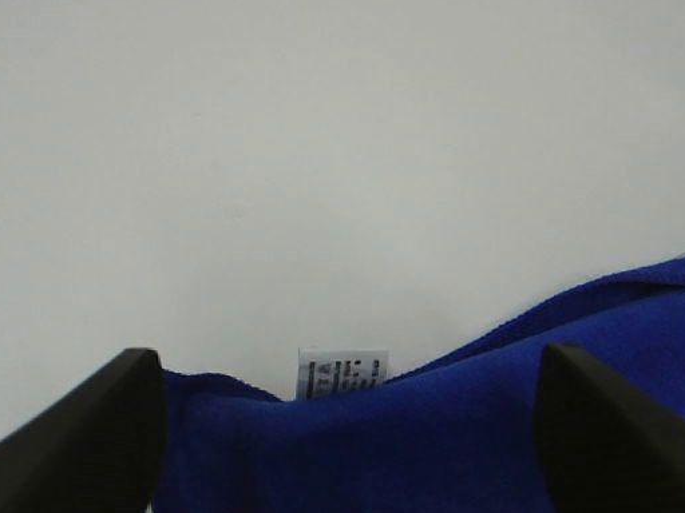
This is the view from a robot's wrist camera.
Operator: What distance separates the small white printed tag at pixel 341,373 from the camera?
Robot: Maybe 22 centimetres.
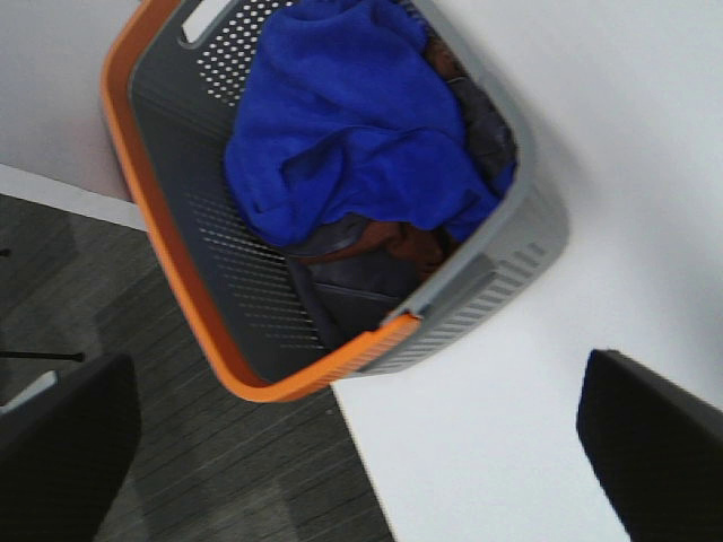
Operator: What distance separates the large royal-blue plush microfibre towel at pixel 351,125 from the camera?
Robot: Maybe 49 centimetres.
